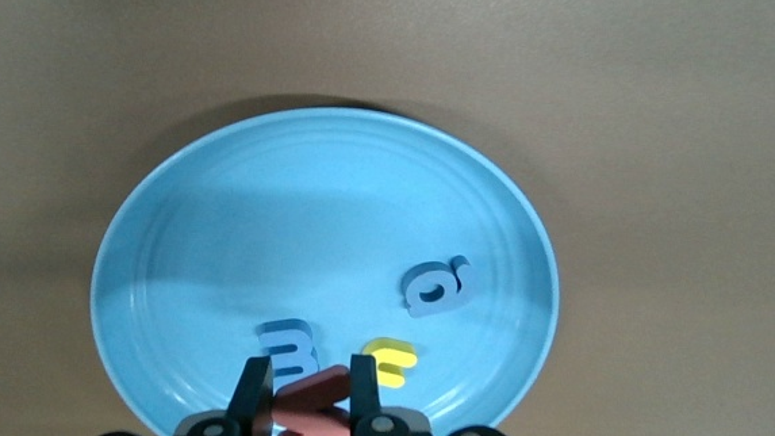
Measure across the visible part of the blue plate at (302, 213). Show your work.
Physical span: about 18.8 cm
Edge pixels: (94, 272), (556, 274)
Apparent span = sqrt((556 - 94)^2 + (274 - 272)^2) = 462 px
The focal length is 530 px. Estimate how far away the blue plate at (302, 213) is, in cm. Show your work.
Depth = focal length * physical span / apparent span = 530 * 18.8 / 462 = 21.6 cm
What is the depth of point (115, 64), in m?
0.201
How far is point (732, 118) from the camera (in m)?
0.219
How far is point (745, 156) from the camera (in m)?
0.226
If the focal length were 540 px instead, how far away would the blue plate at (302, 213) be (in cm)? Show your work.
Depth = focal length * physical span / apparent span = 540 * 18.8 / 462 = 22.0 cm
